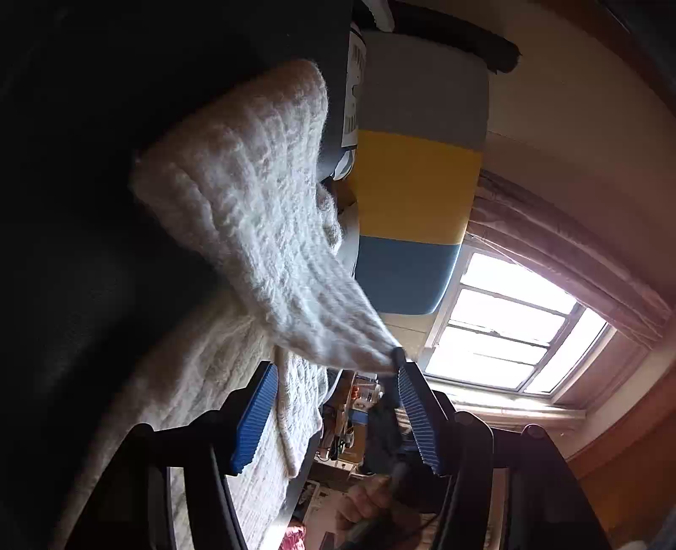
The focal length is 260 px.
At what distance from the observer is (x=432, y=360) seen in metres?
1.744

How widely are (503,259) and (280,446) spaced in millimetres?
1300

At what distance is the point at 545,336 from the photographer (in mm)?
1357

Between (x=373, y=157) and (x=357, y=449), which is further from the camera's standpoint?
(x=357, y=449)

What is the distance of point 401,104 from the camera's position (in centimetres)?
63.3

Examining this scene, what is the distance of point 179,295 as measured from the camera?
12.2 centimetres

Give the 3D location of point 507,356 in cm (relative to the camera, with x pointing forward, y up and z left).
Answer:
(153.4, -41.5, -120.7)

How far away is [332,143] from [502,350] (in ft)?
5.813

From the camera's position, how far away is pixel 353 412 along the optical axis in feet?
6.301

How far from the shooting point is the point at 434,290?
1064 mm

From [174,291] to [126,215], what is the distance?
0.051 metres

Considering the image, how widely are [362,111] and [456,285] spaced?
1.012 meters

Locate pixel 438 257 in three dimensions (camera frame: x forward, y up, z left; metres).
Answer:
(0.959, 0.155, -0.394)

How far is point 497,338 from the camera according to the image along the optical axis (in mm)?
1470

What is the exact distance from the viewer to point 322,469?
240.8 cm

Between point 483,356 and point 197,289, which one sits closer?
point 197,289

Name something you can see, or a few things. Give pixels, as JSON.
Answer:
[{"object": "sweater", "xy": [254, 220]}, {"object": "bright window", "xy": [516, 330]}]

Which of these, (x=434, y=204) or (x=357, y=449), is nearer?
(x=434, y=204)
